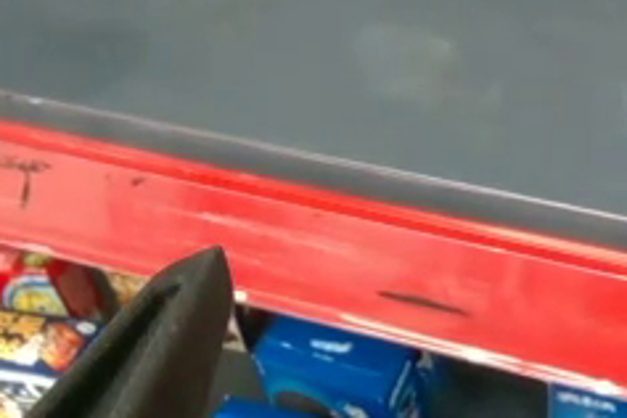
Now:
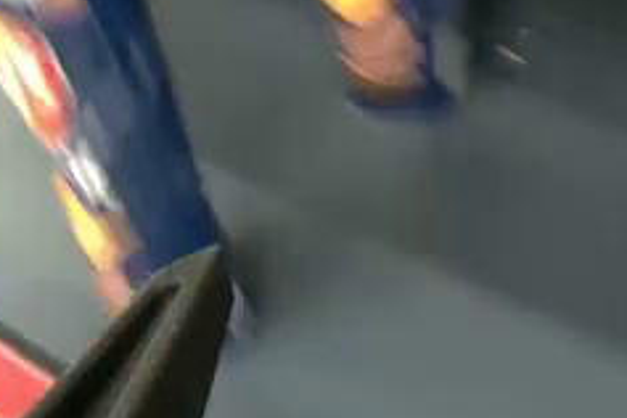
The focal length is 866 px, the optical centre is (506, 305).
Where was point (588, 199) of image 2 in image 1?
out of view
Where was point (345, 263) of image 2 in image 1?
out of view
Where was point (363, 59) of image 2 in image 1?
out of view
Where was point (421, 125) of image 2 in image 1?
out of view
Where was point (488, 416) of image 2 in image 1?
out of view
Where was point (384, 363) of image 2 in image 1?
out of view
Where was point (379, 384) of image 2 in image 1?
out of view
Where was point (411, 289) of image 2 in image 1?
out of view
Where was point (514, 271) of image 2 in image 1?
out of view
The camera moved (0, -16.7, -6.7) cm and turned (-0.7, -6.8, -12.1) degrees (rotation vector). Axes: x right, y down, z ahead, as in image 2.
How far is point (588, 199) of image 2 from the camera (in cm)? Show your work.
Match in image 1: out of view, so can't triangulate
Depth by eye ≈ 45.2 cm
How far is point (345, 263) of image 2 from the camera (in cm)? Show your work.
Match in image 1: out of view, so can't triangulate
Depth by eye ≈ 42.5 cm
